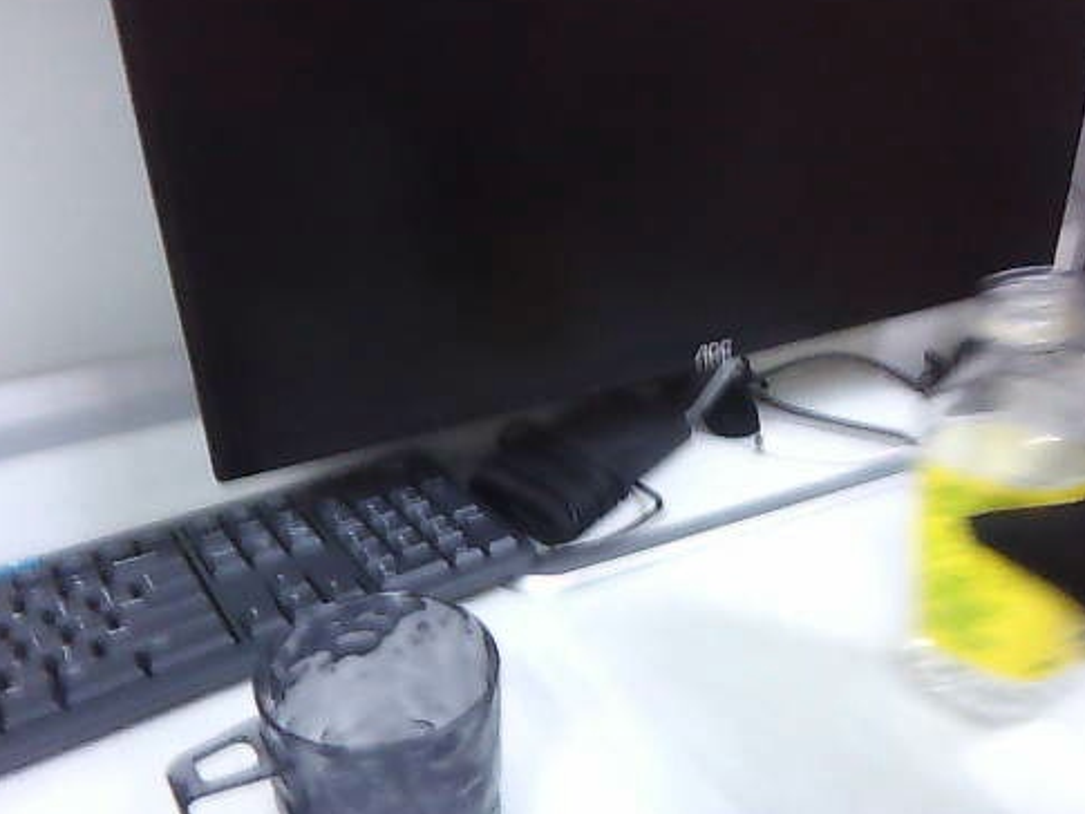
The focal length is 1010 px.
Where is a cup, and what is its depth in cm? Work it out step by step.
Location: (406, 781)
Opposite edges: (168, 777), (497, 777)
Size in pixels = 497 - 168 = 329 px
Actual size ≈ 10.0 cm
Depth = focal length * actual size / size in pixels = 1010 * 10.0 / 329 = 30.7 cm
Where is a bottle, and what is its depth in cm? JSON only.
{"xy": [1027, 430], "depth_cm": 34.3}
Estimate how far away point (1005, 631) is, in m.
0.377
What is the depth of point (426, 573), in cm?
48.2
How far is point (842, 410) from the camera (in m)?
0.681
